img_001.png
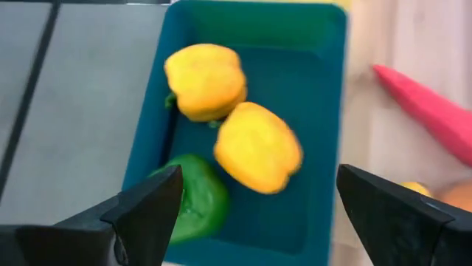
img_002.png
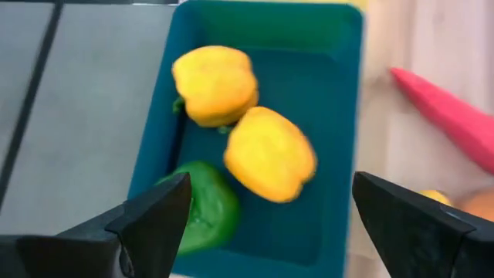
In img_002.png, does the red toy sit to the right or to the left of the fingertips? right
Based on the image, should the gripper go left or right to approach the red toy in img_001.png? right
